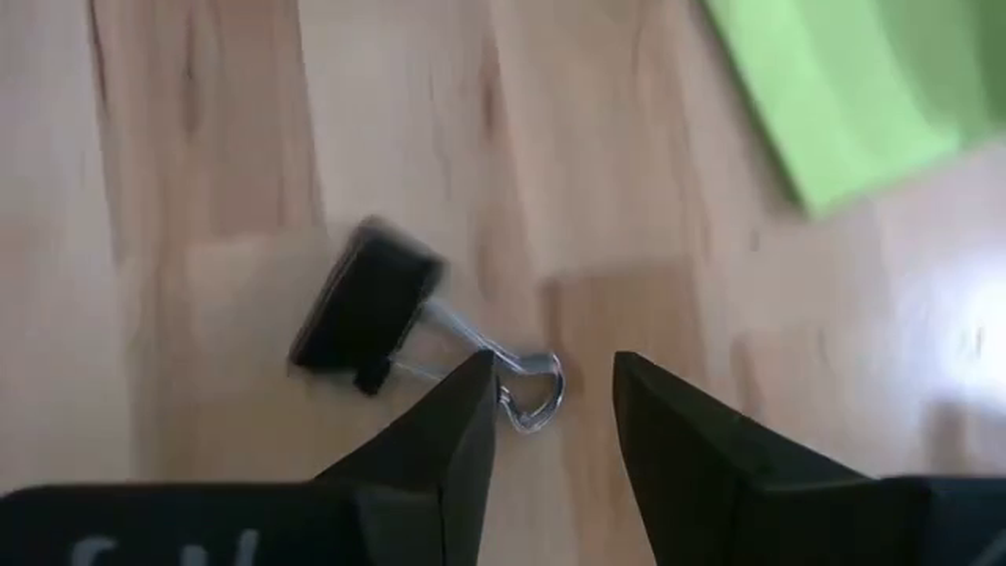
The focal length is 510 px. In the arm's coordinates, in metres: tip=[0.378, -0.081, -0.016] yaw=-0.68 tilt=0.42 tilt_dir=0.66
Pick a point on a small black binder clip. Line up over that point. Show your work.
Small black binder clip: pixel (365, 307)
Where the gripper would land: (561, 369)
Offset right in the image ≈ -0.039 m
Offset up in the image ≈ 0.013 m
Image right, in the arm's axes = (cos(yaw), sin(yaw)) = (cos(-0.68), sin(-0.68)) = (0.778, -0.629)
Image up, in the arm's axes = (-sin(yaw), cos(yaw)) = (0.629, 0.778)
Move = offset right * image right + offset up * image up = -0.039 * (0.778, -0.629) + 0.013 * (0.629, 0.778) = (-0.022, 0.035) m
New position = tip + move = (0.378, -0.081) + (-0.022, 0.035) = (0.356, -0.046) m
Distance to move = sqrt((-0.022)^2 + 0.035^2) = 0.041 m
Already lined up (within 0.02 m)? 0.041 >= 0.02, so no
